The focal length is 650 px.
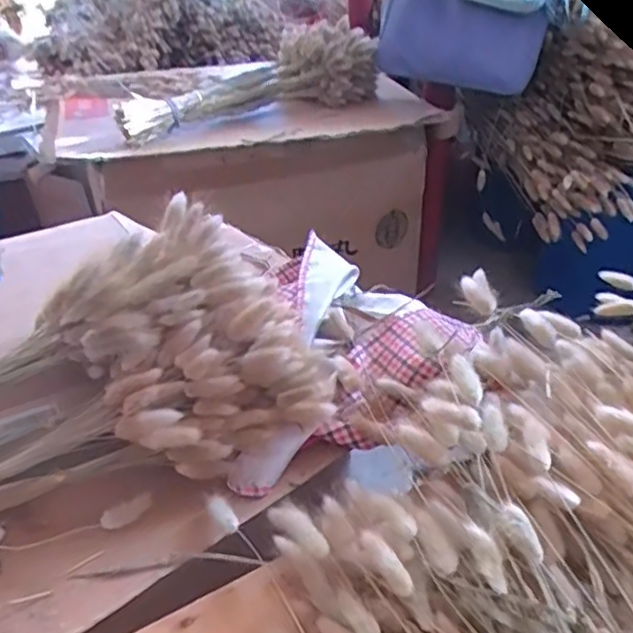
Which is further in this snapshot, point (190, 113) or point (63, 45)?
point (63, 45)

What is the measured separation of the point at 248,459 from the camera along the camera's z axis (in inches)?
21.71

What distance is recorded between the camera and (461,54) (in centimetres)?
131.5

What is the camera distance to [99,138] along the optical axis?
1201 millimetres

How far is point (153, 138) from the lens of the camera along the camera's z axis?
3.682ft

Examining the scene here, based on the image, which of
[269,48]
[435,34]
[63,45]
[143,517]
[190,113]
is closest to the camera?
[143,517]

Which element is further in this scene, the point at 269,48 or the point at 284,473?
the point at 269,48

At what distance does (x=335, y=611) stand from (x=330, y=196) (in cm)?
99.0

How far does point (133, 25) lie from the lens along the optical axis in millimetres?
1447

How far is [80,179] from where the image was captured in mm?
1322

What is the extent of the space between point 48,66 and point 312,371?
43.91 inches

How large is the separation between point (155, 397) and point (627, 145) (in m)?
1.120

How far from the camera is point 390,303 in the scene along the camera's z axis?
688 mm

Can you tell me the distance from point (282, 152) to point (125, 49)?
51.6 cm

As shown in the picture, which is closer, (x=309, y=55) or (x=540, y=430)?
(x=540, y=430)

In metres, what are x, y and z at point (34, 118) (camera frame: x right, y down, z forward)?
(-0.582, -0.409, 1.346)

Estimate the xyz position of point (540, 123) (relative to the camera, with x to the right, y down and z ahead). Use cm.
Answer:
(45.6, -39.3, 132.8)

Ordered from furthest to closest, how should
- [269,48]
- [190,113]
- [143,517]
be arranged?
[269,48]
[190,113]
[143,517]

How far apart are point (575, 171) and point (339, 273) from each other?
2.502 feet

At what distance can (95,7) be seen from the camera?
159.5 centimetres

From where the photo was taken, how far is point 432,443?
48.2 cm

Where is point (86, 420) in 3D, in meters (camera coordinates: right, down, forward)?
(-0.172, 0.078, 0.488)

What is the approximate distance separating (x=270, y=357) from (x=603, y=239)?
992 mm
